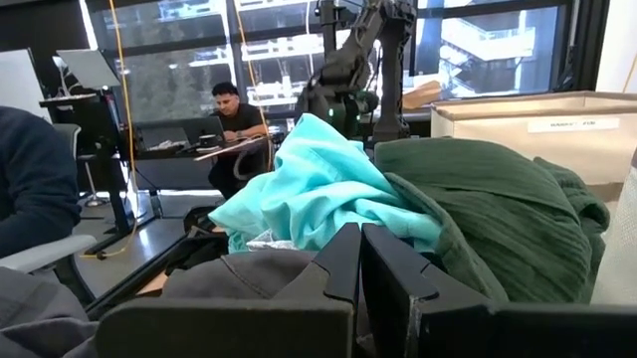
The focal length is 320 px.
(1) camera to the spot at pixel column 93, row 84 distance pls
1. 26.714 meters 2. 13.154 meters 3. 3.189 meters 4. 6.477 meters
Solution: 3
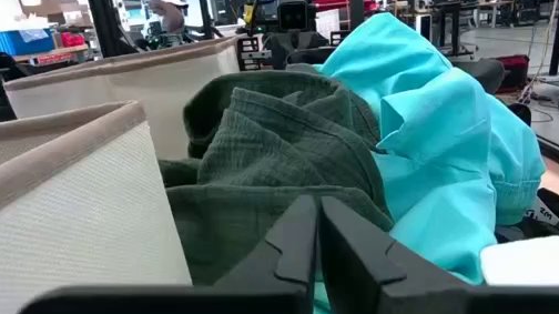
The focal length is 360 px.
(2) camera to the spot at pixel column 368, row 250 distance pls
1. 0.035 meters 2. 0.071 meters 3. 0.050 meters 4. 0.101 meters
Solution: 2
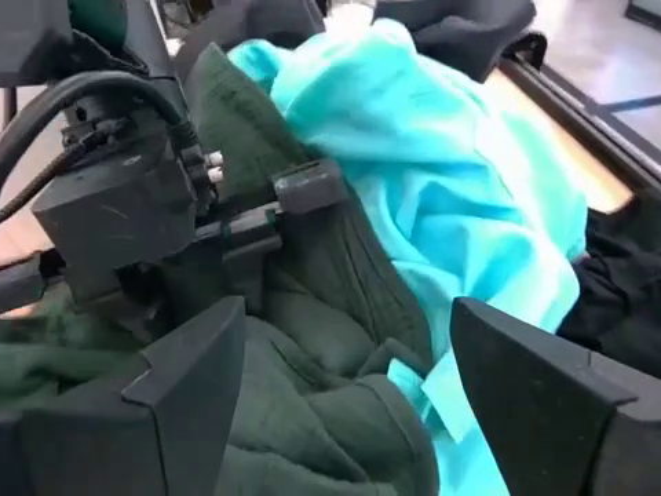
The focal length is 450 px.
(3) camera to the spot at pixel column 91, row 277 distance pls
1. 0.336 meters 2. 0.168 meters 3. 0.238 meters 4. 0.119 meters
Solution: 2
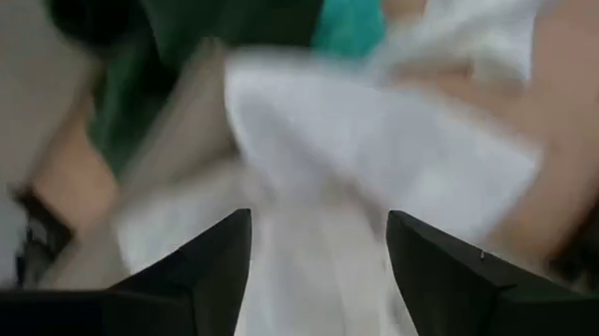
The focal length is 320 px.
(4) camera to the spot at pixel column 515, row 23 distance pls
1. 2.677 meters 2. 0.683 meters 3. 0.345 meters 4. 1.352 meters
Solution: 3
